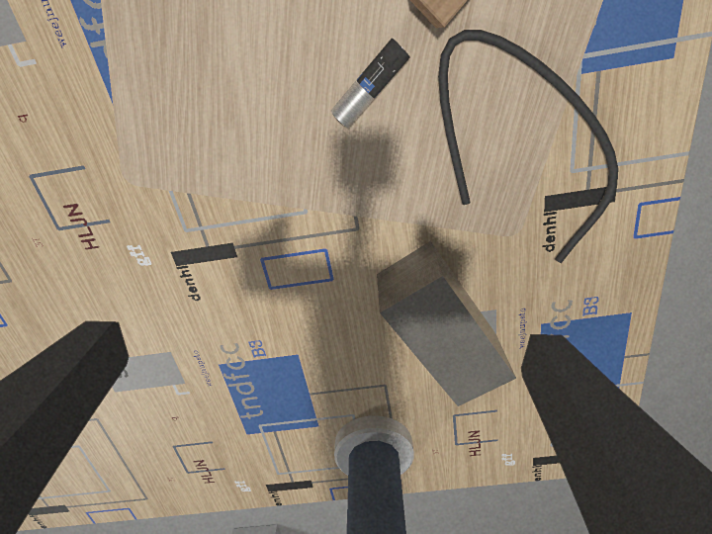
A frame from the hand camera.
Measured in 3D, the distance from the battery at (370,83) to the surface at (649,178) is 0.24 m.
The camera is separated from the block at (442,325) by 0.34 m.
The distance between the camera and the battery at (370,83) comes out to 0.30 m.
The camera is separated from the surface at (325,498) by 0.55 m.
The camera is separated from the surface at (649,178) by 0.35 m.
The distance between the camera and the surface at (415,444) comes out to 0.50 m.
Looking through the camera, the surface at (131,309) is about 0.41 m away.
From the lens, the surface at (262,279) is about 0.40 m away.
